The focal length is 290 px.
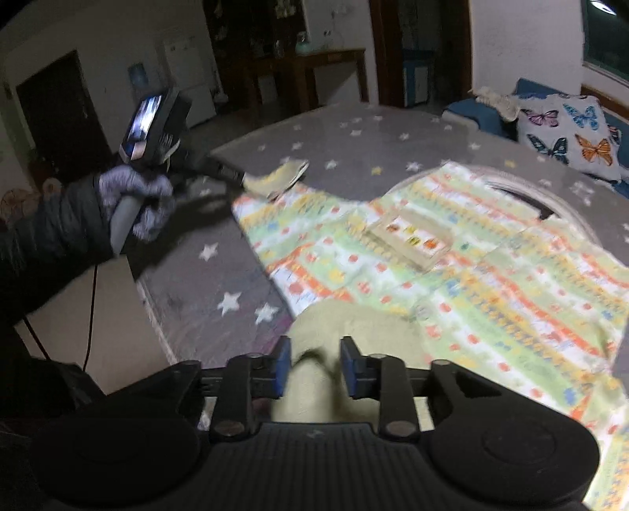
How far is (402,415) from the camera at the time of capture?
0.06 meters

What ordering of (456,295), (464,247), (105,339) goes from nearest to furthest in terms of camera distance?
(456,295), (464,247), (105,339)

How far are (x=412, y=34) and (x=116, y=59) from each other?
393.2 cm

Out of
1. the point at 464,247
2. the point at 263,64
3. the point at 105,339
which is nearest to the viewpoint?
the point at 464,247

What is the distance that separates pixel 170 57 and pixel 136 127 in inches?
168.88

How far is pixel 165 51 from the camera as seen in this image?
279.9cm

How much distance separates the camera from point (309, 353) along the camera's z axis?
0.17 meters

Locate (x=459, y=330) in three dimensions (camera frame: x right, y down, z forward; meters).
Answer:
(0.114, 0.046, 0.207)

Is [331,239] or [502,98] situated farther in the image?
[502,98]

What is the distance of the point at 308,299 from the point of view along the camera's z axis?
0.822 ft

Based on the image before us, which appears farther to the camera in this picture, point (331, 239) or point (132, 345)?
point (132, 345)

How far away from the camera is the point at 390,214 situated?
0.33 metres

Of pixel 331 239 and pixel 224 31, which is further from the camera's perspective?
pixel 224 31

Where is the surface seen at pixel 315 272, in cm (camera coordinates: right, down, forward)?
(0.1, 0.0, 26.9)

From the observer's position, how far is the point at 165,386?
0.241 ft

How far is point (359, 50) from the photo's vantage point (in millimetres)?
1931

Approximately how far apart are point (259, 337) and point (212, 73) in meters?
4.73

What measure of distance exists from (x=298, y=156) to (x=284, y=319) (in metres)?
0.35

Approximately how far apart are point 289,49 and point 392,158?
264.4 cm

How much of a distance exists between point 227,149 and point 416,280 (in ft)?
1.78

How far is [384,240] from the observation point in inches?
11.38

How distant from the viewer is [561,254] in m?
0.25

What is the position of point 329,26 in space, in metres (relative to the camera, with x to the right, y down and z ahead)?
(0.141, -2.256, 1.986)
